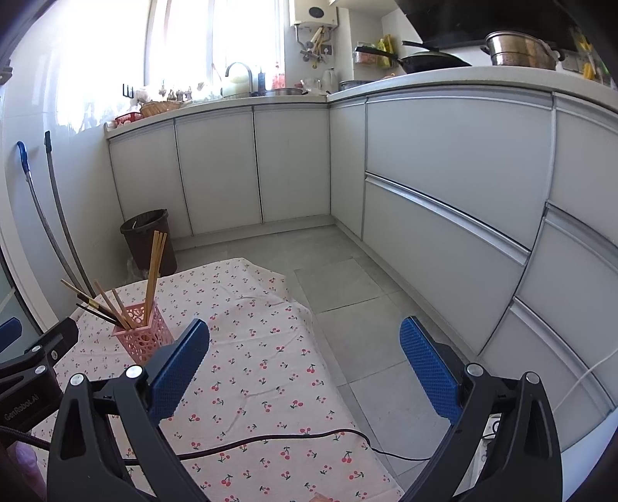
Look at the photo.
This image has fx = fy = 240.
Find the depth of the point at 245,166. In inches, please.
44.5 in
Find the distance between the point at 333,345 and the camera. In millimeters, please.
684 mm
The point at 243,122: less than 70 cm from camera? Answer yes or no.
no
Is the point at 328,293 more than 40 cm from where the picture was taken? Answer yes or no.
yes
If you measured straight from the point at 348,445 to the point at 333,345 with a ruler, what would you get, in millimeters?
463 mm
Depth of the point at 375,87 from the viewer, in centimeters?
66.0 cm
